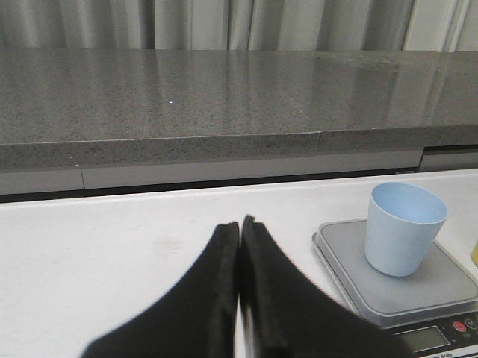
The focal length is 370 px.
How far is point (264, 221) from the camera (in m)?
0.540
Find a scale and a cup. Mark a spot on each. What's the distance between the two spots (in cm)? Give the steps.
Scale: pixel (429, 306), depth ≈ 36.8 cm
Cup: pixel (407, 224), depth ≈ 35.6 cm
Difference in the image plane ≈ 8.8 cm
Depth difference = 36.8 − 35.6 = 1.2 cm
Total distance = √(difference in the image plane² + depth difference²) = √(8.8² + 1.2²) = 8.9 cm
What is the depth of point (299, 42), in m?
1.173
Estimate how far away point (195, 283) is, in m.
0.081
